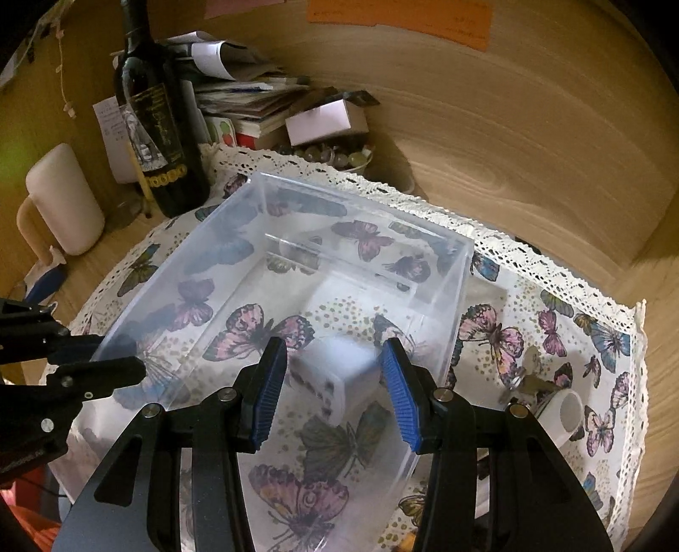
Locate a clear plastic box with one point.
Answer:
(357, 200)

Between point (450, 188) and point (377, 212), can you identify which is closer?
point (377, 212)

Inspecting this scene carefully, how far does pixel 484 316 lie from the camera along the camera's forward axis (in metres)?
0.199

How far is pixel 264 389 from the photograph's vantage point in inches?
3.19

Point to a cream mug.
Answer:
(64, 200)

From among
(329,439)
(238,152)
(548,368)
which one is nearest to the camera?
(329,439)

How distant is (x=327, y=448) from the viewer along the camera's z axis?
0.139 metres

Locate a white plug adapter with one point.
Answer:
(340, 378)

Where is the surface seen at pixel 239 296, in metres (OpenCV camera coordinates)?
(-0.075, 0.011, 0.201)

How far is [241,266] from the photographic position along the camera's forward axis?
0.218 metres

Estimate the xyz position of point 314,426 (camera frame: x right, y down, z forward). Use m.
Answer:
(-0.012, 0.091, 0.148)

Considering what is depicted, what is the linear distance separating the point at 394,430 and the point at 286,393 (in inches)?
2.94

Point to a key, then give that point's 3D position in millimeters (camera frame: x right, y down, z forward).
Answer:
(535,384), at (172, 86, 160)

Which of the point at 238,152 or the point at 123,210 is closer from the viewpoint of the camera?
the point at 238,152

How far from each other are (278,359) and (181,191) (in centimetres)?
25.2

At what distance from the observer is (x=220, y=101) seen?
0.198m

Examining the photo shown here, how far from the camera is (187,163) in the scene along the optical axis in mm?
237

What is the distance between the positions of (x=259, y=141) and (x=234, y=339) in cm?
20.5

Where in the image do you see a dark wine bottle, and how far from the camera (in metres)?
(157, 128), 0.183 metres

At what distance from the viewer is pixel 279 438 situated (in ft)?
0.466

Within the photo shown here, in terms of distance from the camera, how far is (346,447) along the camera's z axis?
0.461 feet

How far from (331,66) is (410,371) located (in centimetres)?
32.7
